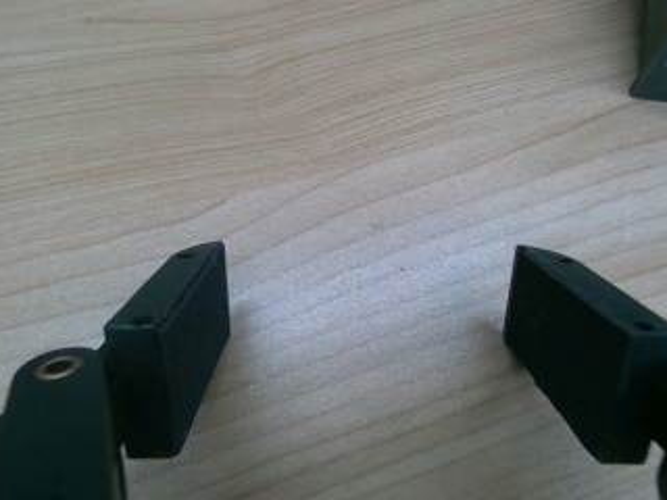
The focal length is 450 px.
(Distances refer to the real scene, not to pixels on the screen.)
<question>Kindly provide the distance between point (88,323) and point (46,169).</question>
<answer>Looks like 2.1in.</answer>
<question>Compute the depth of point (165,330) in camera coordinates.</question>
<answer>Somewhere near 2.6in.</answer>
<question>Identify whichever of point (88,323) and point (46,169) lies farther from the camera.</question>
<answer>It would be point (46,169).</answer>
<question>What's the extra depth of point (463,298) beyond point (397,478)?</question>
<answer>Roughly 0.8in.</answer>
<question>How far is point (397,478) located from point (315,42)?</question>
<answer>It comes to 5.5in.</answer>
<question>Distance of point (315,42) from the lens?</question>
<answer>Somewhere near 6.3in.</answer>
